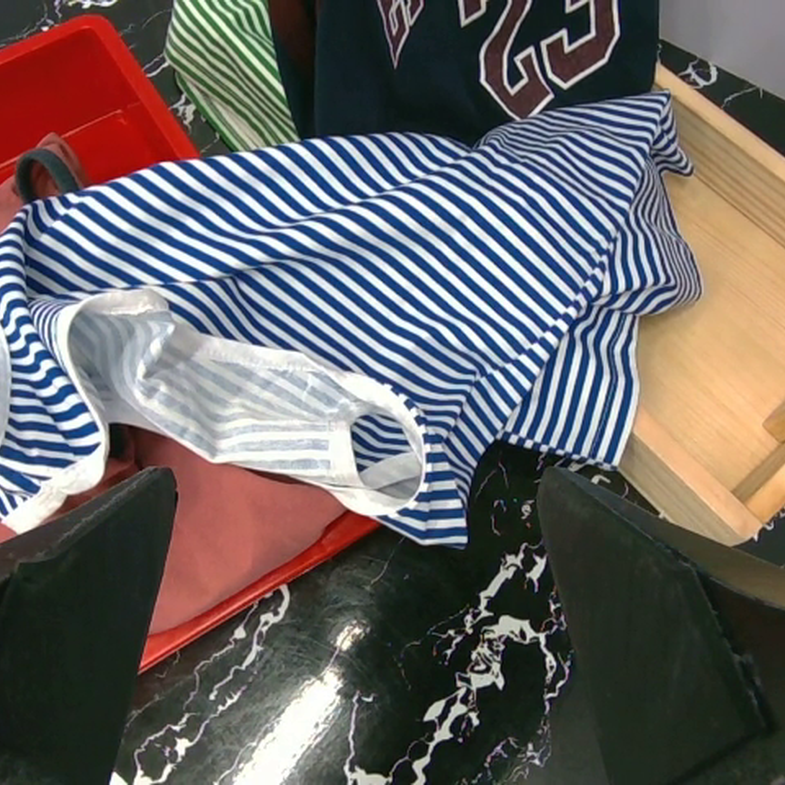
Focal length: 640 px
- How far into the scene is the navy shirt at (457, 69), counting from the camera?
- 40.5 cm.
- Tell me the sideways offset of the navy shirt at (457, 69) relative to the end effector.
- Right by 6.3 cm.
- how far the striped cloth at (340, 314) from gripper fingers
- 21.6 cm.
